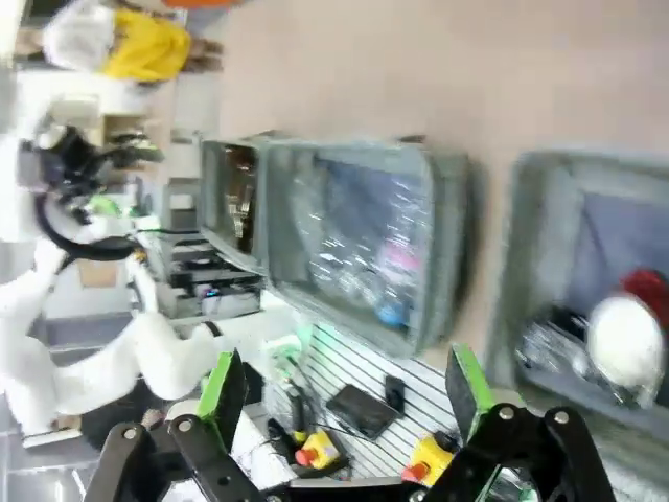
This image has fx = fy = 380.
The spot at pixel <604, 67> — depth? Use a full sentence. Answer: Along the camera's viewing axis, the spot at pixel <604, 67> is 24.8 centimeters out.
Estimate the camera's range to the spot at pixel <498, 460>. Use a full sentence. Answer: From the lens, the spot at pixel <498, 460> is about 8.1 centimeters away.
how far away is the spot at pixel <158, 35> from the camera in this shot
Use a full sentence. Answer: The spot at pixel <158, 35> lies at roughly 190.2 centimeters from the camera.
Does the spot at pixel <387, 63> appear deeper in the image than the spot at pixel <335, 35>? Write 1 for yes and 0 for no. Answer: 0
